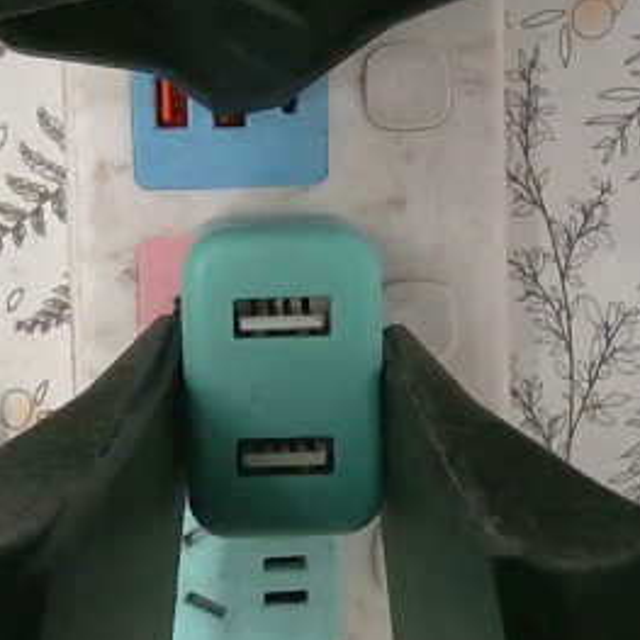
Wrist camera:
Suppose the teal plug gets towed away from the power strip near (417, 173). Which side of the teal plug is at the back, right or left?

right

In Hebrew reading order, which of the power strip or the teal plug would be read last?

the teal plug

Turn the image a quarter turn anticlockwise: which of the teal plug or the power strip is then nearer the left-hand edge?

the power strip

